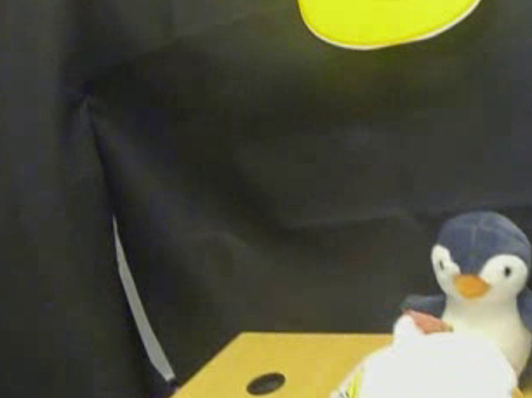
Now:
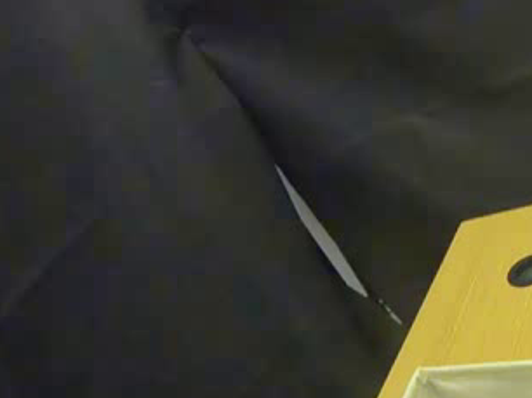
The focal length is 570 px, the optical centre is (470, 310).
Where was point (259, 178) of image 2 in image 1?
[98, 246]
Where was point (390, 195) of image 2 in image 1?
[194, 294]
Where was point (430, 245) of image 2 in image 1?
[212, 346]
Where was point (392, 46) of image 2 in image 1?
[229, 167]
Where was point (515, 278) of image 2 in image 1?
[253, 387]
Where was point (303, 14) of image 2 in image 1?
[175, 119]
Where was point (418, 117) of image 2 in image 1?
[232, 232]
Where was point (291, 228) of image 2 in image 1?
[108, 296]
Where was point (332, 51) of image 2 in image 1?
[186, 157]
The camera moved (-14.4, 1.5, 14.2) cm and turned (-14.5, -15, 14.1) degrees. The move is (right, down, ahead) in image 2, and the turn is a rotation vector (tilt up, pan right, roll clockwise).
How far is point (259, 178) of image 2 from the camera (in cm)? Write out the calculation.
Same point in image 1: (98, 246)
Lens distortion: too large to triangulate
Depth by eye ≈ 88.8 cm
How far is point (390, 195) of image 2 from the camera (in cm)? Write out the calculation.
Same point in image 1: (194, 294)
Lens distortion: too large to triangulate
Depth by eye ≈ 94.0 cm
